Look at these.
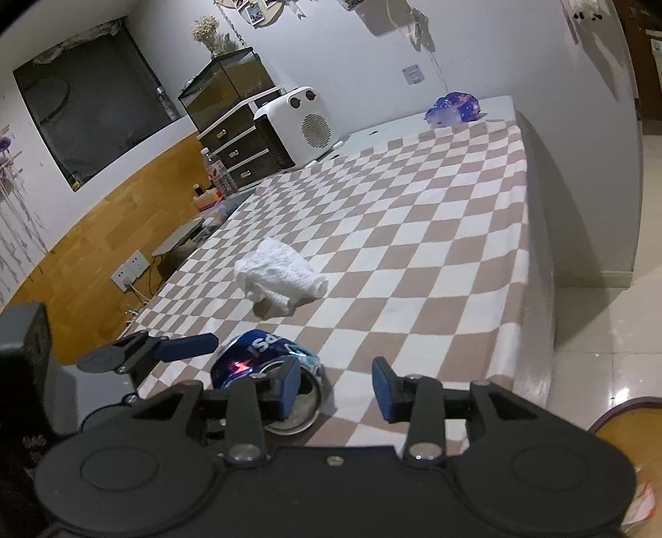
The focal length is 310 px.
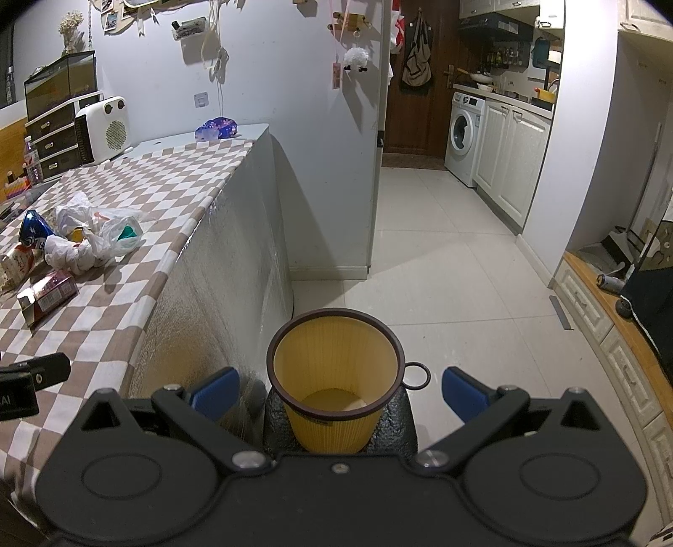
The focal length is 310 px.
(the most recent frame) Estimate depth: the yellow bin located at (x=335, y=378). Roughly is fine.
It's about 0.74 meters away.
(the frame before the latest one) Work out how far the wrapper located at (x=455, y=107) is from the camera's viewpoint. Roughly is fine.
It's 0.54 meters away.
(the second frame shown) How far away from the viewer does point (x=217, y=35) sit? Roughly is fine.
Around 0.76 meters.
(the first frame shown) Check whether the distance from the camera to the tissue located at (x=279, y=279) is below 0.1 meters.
No
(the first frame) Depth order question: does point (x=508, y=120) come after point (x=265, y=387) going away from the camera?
Yes
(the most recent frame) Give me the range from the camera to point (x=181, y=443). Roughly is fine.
0.06 meters, roughly.
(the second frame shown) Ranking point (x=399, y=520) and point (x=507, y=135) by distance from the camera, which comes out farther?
I'd go with point (x=507, y=135).
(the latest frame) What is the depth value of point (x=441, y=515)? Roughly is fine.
0.04 meters from the camera.
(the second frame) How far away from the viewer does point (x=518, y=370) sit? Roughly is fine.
About 1.11 meters from the camera.
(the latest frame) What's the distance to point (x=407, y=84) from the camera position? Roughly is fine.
About 2.57 meters.
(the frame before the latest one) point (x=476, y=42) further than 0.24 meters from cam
Yes
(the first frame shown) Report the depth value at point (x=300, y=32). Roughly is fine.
Looks like 0.75 meters.
